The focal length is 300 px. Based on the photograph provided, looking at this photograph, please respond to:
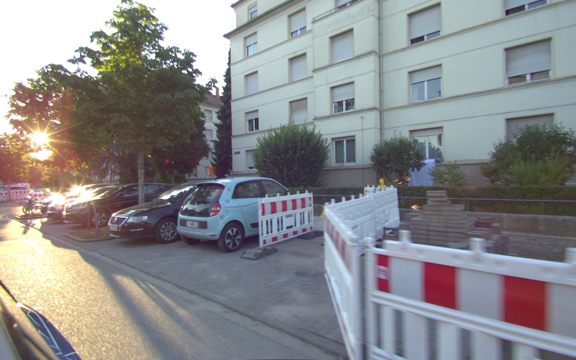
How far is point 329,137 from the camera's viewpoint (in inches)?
717

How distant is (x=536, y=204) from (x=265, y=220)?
21.5 feet

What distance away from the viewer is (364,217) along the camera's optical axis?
9.92 meters

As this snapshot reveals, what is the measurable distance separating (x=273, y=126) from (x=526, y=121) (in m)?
14.7

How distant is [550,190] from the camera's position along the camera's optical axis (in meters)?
7.08

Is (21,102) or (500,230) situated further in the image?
(21,102)

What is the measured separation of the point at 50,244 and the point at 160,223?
3.36 m

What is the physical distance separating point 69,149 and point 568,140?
71.1ft

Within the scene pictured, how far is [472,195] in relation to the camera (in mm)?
8079

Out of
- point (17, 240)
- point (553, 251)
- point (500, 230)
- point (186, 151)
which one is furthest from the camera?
point (186, 151)

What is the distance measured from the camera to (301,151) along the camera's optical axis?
15604 millimetres

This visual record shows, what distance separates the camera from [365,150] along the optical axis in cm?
1666

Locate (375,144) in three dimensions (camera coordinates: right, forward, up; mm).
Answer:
(4994, 16265, 1835)

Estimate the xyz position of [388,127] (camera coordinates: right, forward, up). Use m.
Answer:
(5.77, 16.51, 2.77)

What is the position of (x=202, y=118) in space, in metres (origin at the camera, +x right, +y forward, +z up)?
(-3.12, 11.56, 2.26)

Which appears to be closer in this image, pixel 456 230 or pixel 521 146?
pixel 456 230

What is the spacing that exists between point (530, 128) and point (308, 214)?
37.5 ft

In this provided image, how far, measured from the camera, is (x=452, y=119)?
14.4 m

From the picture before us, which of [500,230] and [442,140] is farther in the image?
[442,140]

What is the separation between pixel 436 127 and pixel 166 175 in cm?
1943

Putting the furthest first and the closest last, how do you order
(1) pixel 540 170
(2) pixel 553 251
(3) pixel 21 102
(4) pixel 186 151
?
(4) pixel 186 151 → (3) pixel 21 102 → (1) pixel 540 170 → (2) pixel 553 251

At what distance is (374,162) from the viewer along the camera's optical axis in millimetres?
15904

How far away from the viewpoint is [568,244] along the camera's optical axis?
6.30 metres
